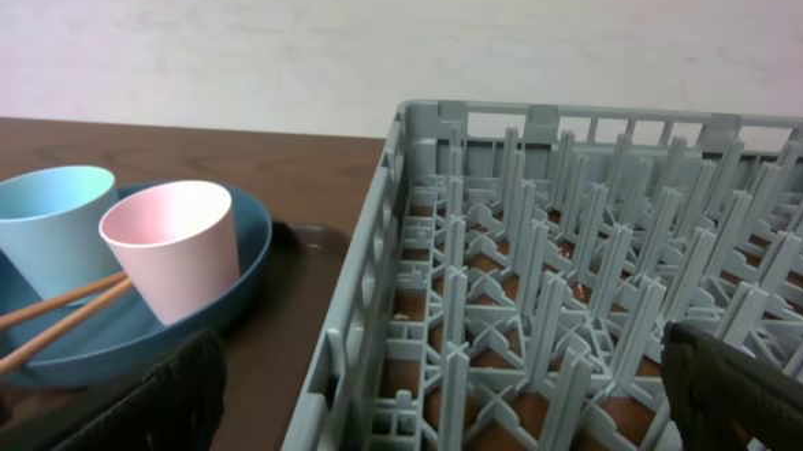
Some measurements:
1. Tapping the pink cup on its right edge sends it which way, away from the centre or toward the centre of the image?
away from the centre
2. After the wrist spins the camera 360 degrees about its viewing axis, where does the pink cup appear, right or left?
left
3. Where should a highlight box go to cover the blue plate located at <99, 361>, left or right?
left
